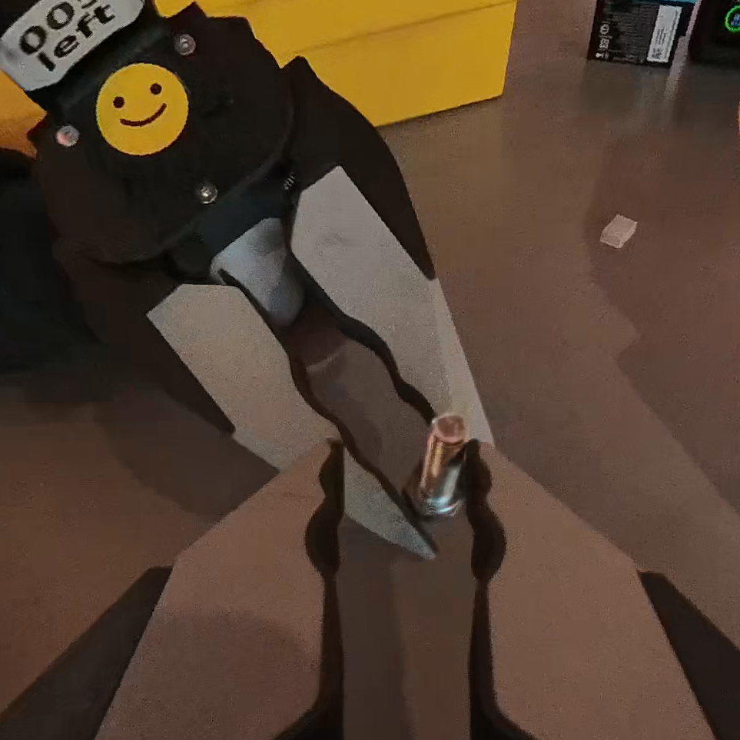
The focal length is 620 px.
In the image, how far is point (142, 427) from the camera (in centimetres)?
28.0

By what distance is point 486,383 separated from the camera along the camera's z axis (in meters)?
0.274

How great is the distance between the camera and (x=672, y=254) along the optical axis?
1.020 feet

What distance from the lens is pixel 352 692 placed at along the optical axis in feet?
0.634

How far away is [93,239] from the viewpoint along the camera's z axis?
0.604 ft

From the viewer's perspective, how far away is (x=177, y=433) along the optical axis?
10.86 inches

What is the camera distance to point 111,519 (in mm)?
251
